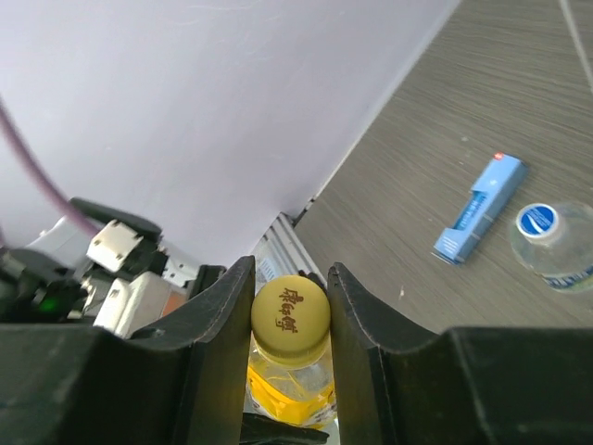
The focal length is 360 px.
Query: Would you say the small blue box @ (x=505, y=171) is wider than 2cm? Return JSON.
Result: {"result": true}
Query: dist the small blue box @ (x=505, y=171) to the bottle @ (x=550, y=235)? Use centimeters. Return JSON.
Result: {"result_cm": 23.6}
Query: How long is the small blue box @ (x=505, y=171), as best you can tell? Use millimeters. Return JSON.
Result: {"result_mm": 166}
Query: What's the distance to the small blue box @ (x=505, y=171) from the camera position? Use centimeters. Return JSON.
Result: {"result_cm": 48.5}
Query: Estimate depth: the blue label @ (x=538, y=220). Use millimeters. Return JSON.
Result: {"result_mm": 283}
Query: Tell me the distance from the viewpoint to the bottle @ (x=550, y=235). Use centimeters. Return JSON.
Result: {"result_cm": 27.8}
